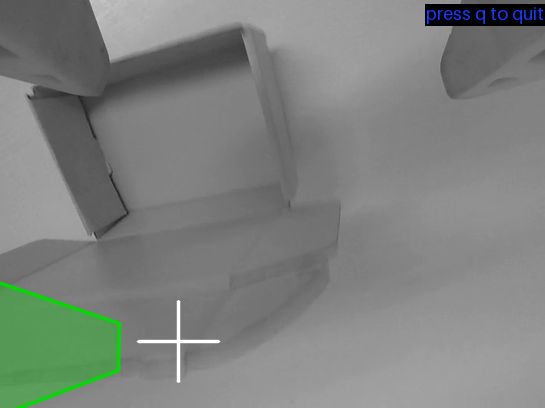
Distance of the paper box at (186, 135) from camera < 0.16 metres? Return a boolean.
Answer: false
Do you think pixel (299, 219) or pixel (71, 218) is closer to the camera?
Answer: pixel (299, 219)
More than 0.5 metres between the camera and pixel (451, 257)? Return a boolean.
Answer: false
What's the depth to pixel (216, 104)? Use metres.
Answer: 0.242
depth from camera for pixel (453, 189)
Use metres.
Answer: 0.246
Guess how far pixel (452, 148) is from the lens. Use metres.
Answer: 0.236
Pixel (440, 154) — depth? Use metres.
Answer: 0.238
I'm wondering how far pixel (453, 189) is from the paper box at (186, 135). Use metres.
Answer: 0.203
